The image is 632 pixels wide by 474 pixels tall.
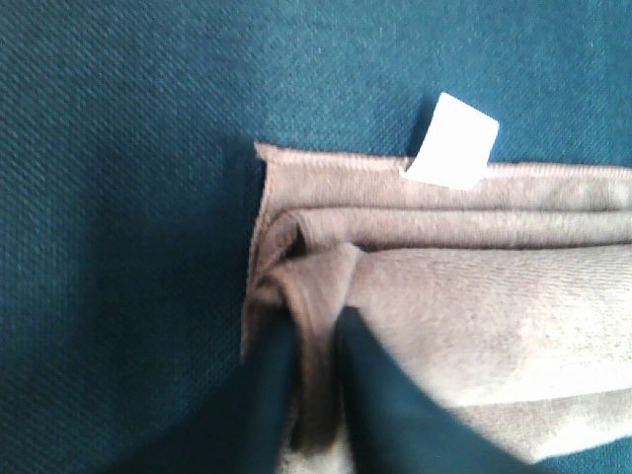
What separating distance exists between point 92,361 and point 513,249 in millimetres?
146

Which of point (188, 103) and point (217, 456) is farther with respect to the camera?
point (188, 103)

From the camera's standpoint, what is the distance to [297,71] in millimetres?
164

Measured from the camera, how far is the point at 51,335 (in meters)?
0.132

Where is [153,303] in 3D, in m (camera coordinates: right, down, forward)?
(-0.047, 0.026, 0.142)

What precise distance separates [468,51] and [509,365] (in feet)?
0.388

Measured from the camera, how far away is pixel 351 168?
0.542 feet

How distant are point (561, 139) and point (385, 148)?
88mm

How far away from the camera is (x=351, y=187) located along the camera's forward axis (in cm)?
16.3

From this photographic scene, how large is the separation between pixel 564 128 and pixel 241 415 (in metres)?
0.194

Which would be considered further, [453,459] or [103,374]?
[103,374]

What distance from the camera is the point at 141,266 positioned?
0.141 m

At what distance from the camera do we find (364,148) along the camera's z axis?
6.80 inches

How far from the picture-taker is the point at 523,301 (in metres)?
0.161

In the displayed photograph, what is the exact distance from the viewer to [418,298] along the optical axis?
146mm

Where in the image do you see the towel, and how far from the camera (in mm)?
[494, 316], 153 mm

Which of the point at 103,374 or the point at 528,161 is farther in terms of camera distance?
the point at 528,161

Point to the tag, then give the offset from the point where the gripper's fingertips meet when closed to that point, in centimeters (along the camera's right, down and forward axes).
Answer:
(451, 141), offset (5.1, -5.9, 6.1)

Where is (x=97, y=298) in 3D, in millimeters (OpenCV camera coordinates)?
(-60, 23, 136)
